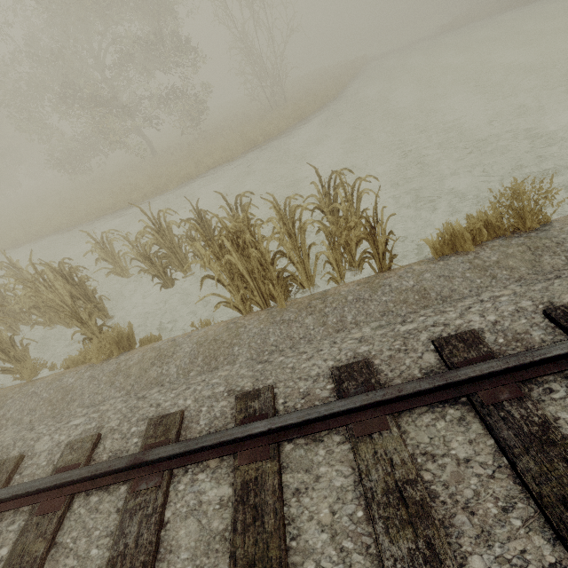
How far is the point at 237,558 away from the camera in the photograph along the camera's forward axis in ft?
6.23

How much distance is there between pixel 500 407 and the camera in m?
2.08

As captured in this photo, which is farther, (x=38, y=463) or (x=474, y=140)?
(x=474, y=140)

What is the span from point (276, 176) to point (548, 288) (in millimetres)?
9746

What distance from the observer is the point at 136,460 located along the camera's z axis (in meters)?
2.48

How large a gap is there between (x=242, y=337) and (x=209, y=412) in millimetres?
1079

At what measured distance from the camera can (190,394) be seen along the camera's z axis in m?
3.15

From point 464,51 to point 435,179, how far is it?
19.8 metres

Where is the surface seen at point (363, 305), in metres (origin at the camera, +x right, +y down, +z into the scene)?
(0.99, 0.27, 3.54)

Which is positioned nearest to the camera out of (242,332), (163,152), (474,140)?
(242,332)

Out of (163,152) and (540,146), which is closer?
(540,146)

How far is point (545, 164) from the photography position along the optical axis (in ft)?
19.8

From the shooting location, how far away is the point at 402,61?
78.2 feet

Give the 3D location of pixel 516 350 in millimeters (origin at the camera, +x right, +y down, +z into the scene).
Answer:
(1977, 561, 2410)

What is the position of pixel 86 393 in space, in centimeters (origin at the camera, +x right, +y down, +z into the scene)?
(-272, 151, 391)

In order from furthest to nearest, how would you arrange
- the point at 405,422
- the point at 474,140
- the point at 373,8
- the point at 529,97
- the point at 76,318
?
the point at 373,8 → the point at 529,97 → the point at 474,140 → the point at 76,318 → the point at 405,422

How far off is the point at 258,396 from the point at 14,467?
2838 millimetres

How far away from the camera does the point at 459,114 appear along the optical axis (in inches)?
395

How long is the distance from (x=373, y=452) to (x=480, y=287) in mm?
2239

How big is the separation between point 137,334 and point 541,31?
26088 mm

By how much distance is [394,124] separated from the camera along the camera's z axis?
11.4 metres

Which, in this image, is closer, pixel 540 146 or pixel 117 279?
pixel 540 146

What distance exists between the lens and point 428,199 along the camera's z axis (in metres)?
6.45
